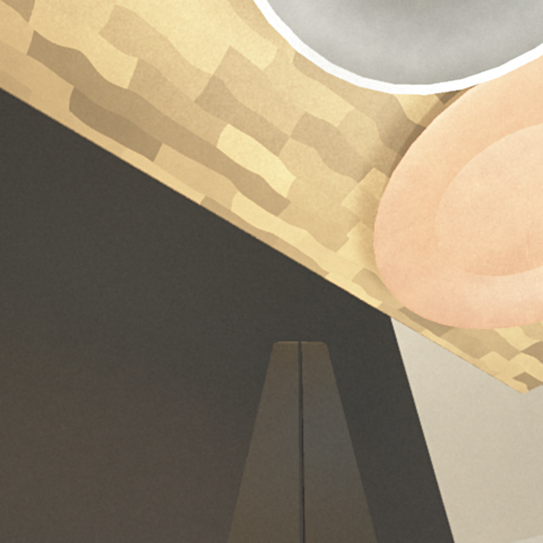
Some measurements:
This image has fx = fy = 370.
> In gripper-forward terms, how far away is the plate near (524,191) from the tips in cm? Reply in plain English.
13.8 centimetres in the pointing direction.
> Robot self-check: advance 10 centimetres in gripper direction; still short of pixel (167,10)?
Yes.
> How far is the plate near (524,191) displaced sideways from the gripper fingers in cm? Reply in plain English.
Approximately 13.3 centimetres right.
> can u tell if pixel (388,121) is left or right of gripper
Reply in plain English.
Right, as far as I can tell.
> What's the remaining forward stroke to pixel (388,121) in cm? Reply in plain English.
That'd be 14.1 centimetres.
